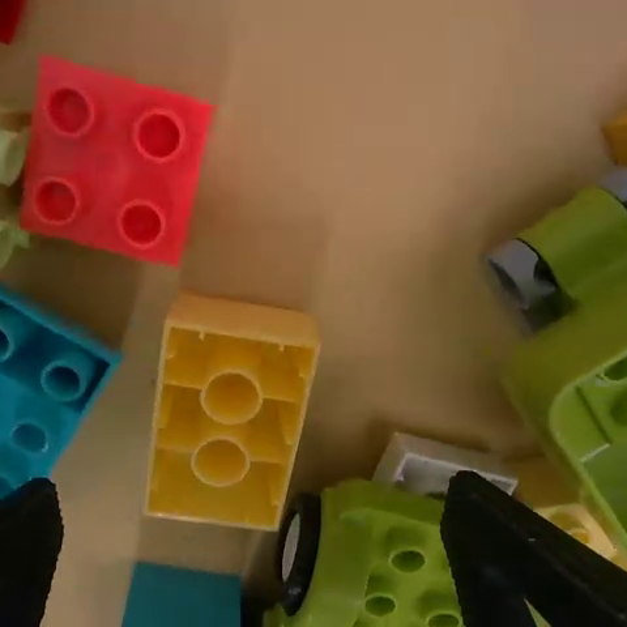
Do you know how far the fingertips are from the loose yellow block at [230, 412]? 23 millimeters
